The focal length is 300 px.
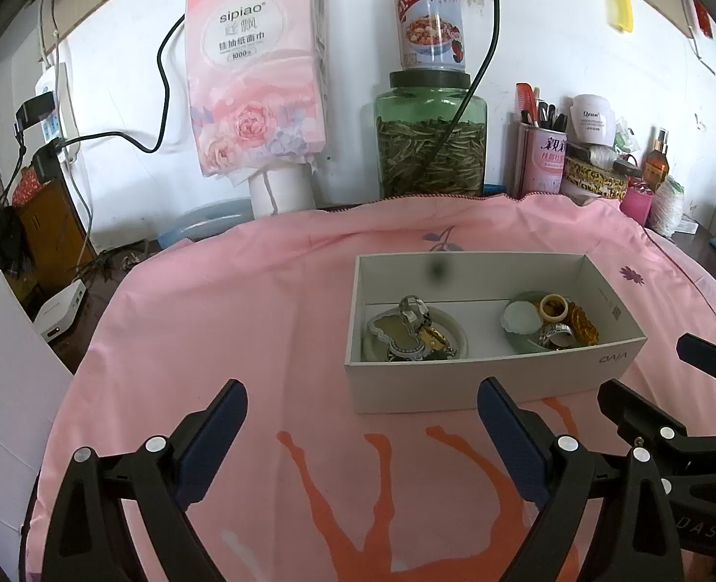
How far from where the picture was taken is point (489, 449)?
133 millimetres

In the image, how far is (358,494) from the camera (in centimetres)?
12.4

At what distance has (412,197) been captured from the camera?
0.861 feet

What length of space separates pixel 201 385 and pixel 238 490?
0.083 metres

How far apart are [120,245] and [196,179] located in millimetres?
222

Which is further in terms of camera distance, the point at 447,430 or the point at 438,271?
the point at 438,271

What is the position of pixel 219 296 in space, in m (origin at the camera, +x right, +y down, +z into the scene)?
(-0.127, 0.005, 0.252)

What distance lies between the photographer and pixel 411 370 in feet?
0.433

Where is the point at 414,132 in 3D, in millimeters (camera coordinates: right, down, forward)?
(54, -153, 255)

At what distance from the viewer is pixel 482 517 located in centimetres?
10.5

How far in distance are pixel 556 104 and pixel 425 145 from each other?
0.241 m

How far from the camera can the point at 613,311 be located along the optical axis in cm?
15.0

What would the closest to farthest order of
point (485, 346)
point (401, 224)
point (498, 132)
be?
point (485, 346)
point (401, 224)
point (498, 132)

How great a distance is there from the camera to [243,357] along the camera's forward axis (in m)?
0.198

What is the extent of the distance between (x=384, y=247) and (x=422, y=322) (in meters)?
0.107

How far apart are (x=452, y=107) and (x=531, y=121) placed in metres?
0.131

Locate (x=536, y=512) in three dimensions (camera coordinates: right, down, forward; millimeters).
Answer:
(89, 111, 99)

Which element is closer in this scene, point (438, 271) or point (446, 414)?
point (446, 414)

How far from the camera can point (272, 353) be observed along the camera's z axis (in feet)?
0.653

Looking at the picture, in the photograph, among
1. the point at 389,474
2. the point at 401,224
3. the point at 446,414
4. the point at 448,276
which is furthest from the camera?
the point at 401,224

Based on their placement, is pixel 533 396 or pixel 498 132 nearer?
pixel 533 396

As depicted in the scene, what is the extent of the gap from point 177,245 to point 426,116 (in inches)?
12.34

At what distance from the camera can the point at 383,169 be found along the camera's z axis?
0.300 meters
